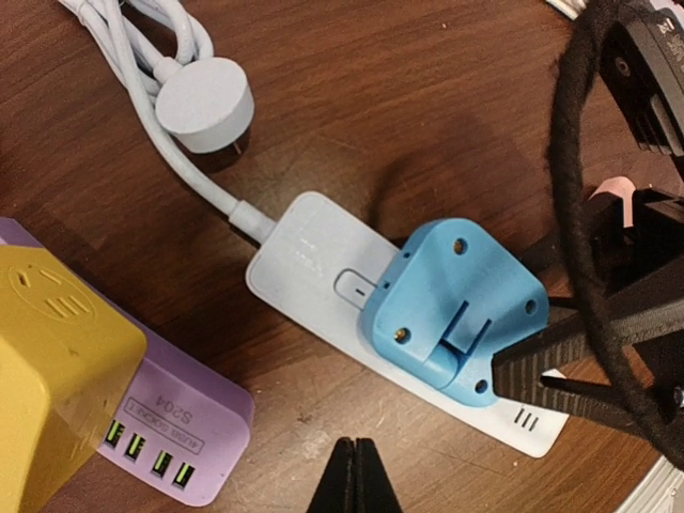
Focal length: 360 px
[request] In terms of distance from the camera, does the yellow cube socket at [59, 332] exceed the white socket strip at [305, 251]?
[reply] No.
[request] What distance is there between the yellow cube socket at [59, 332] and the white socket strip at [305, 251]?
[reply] 3 inches.
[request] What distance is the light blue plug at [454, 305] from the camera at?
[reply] 5 inches.
